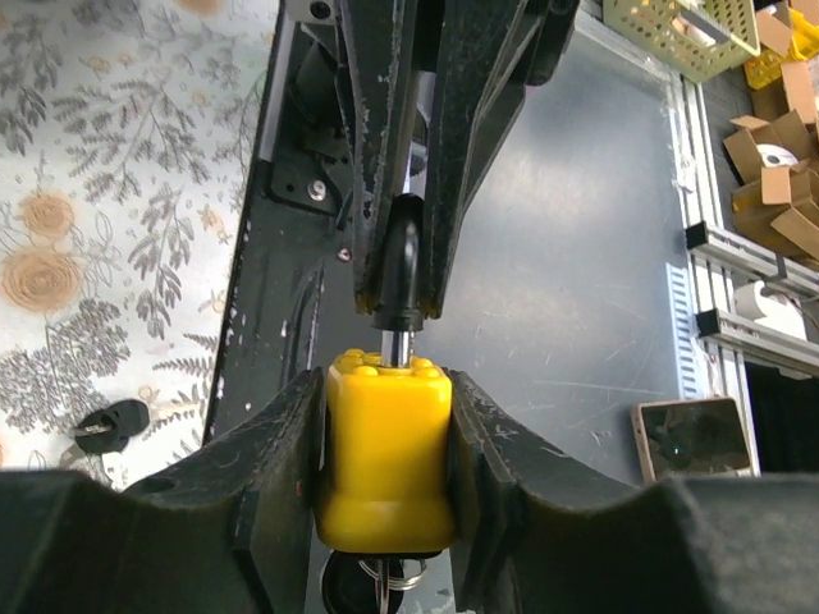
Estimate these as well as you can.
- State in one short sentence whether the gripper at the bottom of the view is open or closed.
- The gripper is closed around an object.
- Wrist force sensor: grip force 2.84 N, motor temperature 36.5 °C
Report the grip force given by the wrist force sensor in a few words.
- 2.84 N
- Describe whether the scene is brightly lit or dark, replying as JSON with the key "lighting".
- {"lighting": "brightly lit"}
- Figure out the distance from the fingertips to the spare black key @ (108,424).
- 234mm
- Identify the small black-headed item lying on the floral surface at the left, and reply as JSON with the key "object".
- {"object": "key"}
